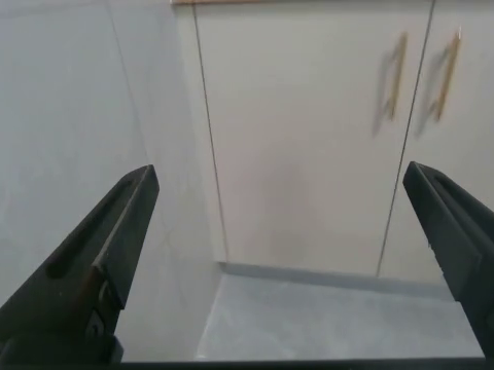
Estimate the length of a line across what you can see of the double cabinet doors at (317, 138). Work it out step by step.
Actual size ≈ 39.4 cm
Endpoints: (214, 141), (403, 137)
Apparent size = sqrt((403 - 214)^2 + (141 - 137)^2) = 189 px
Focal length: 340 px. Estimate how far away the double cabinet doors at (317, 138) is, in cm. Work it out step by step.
Depth = focal length * actual size / apparent size = 340 * 39.4 / 189 = 70.9 cm
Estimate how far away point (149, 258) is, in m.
0.584
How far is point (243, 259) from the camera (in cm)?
93.2
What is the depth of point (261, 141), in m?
0.721
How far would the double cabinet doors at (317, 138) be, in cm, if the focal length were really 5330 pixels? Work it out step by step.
Depth = focal length * actual size / apparent size = 5330 * 39.4 / 189 = 1111.1 cm
